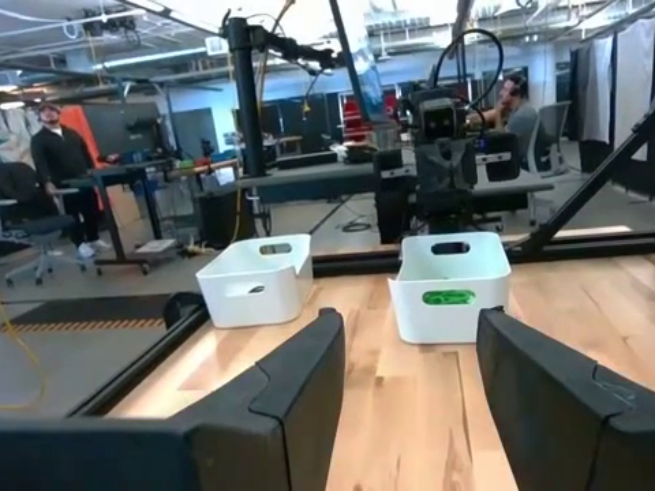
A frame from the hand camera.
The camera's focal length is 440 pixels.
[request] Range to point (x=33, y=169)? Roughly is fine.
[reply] approximately 4.2 m
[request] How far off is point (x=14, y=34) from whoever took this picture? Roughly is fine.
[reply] approximately 4.8 m
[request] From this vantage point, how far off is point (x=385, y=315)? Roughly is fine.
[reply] approximately 0.6 m
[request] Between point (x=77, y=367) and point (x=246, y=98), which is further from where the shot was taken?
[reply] point (x=77, y=367)
